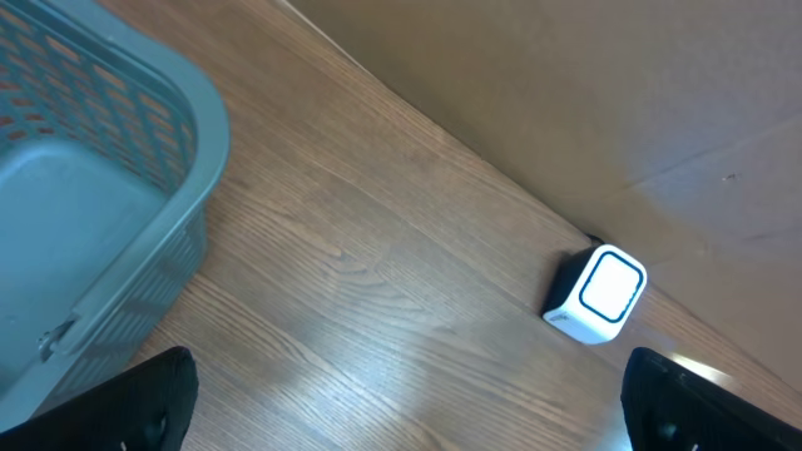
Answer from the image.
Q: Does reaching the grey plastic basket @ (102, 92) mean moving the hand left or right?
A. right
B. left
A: B
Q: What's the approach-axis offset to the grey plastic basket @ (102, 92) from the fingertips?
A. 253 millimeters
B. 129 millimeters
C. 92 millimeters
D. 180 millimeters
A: A
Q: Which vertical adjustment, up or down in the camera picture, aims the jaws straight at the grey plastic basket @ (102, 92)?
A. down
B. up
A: B
